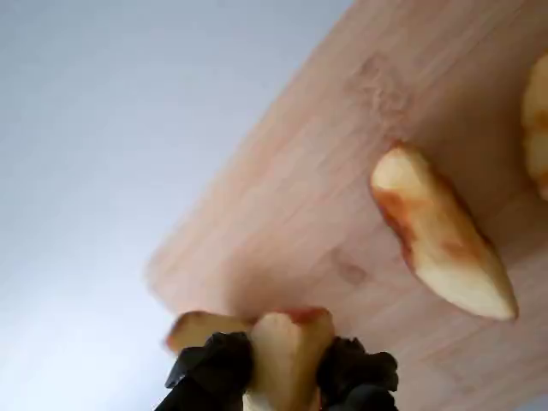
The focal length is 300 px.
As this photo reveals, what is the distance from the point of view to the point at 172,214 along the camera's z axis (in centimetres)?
18.8

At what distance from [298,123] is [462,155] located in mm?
71

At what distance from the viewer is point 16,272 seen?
25.3 cm

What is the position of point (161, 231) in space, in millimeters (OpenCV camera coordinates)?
(-58, 4, 195)

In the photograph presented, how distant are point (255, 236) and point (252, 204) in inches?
0.74

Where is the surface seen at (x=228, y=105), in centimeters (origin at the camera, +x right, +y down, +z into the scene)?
(-1.2, -6.3, 15.7)

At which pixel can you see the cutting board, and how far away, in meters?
(300, 205), 0.156 meters

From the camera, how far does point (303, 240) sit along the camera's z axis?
0.523ft

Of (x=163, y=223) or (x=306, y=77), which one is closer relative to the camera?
(x=306, y=77)

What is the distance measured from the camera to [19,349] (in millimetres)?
283

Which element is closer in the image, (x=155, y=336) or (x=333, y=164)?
(x=333, y=164)

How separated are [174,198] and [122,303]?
0.100 m

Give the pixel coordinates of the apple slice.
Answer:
(288, 350)

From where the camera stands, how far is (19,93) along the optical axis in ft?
0.656

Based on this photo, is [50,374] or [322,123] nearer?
[322,123]

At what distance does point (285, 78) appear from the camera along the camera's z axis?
14.4 centimetres

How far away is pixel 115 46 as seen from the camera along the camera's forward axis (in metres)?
0.169

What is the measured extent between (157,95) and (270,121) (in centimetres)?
6.8

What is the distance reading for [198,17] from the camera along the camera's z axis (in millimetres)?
150
